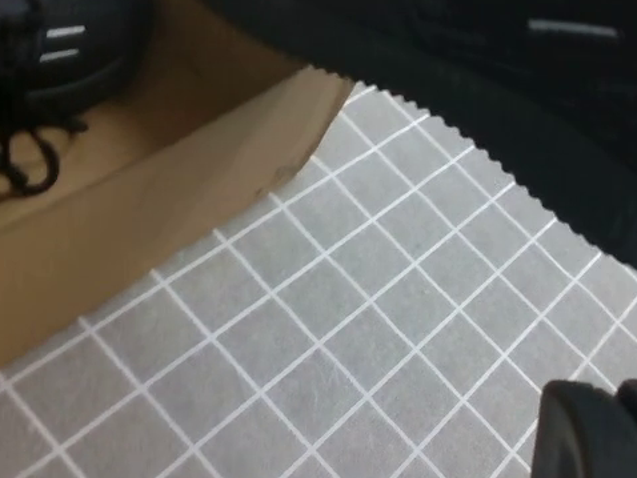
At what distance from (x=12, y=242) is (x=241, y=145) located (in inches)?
5.34

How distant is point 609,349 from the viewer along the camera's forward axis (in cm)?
53.2

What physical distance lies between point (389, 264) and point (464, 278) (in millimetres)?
53

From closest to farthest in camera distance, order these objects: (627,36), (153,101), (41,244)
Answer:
1. (627,36)
2. (41,244)
3. (153,101)

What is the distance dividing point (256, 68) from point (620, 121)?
0.27 meters

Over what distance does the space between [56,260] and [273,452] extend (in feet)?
0.50

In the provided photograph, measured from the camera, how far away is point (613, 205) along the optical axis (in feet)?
0.88

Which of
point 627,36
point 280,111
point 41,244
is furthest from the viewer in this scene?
point 280,111

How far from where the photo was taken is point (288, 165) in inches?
18.74

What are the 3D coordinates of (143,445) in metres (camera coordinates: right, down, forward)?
(-0.083, 0.098, 0.378)

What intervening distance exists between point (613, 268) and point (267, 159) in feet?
0.93

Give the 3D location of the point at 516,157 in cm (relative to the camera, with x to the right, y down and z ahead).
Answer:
(6.7, -2.8, 28.0)

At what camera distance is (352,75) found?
28.1 centimetres

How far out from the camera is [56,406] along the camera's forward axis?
1.224 ft

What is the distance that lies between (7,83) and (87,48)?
0.192 ft

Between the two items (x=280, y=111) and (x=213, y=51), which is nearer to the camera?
(x=280, y=111)

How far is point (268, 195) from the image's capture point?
49.4 centimetres

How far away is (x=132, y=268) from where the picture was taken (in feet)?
1.32

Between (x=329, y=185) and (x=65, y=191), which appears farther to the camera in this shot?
(x=329, y=185)

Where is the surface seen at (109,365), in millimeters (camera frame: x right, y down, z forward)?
(-103, 62, 394)

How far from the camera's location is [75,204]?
29.2cm

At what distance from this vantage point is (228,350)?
0.42 meters

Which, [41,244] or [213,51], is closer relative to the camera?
[41,244]
